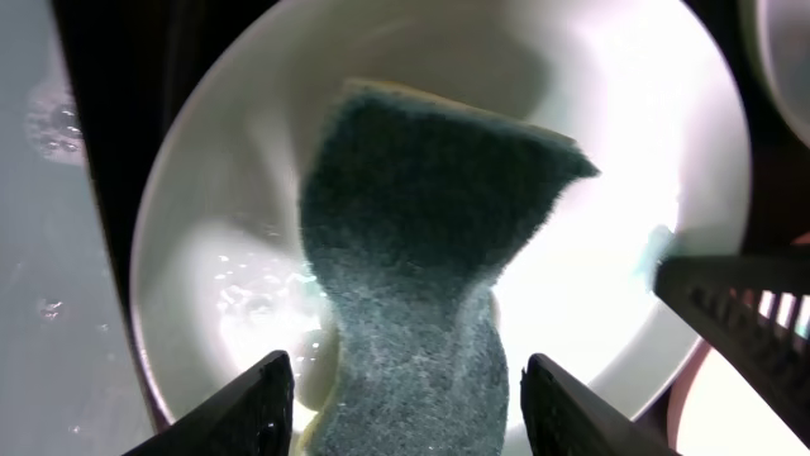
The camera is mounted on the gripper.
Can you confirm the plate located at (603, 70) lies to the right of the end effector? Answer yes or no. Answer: Yes
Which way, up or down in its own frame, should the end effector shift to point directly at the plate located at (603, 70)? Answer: up
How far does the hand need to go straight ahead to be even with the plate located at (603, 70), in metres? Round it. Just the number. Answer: 0.06
